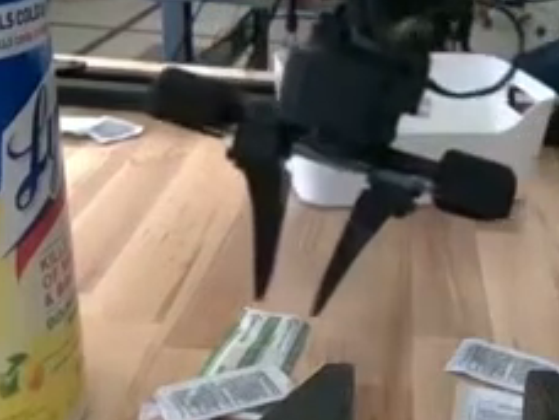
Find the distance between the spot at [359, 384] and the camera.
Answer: 0.38 m.
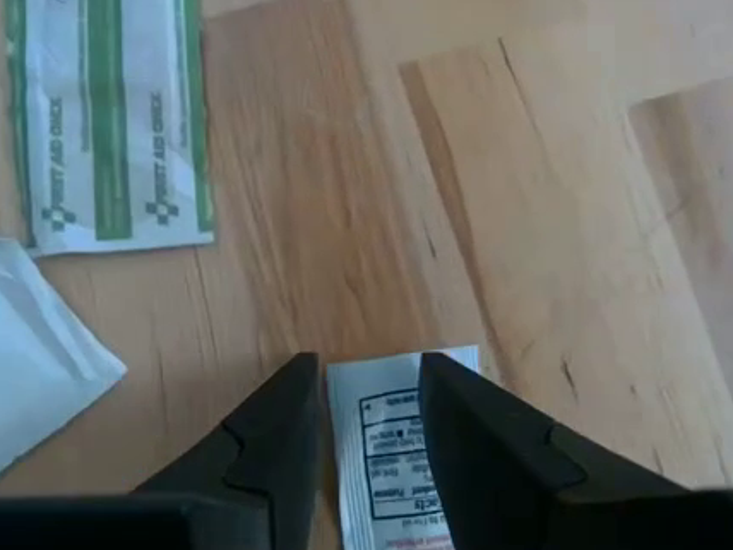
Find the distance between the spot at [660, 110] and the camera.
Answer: 0.13 m.
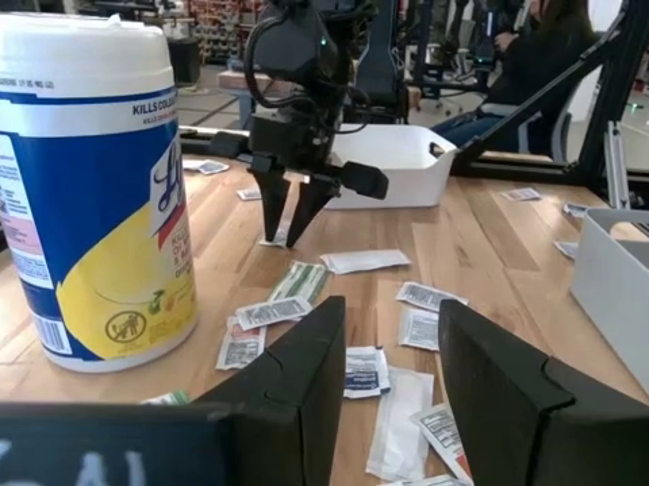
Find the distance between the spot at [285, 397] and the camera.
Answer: 0.06 m.
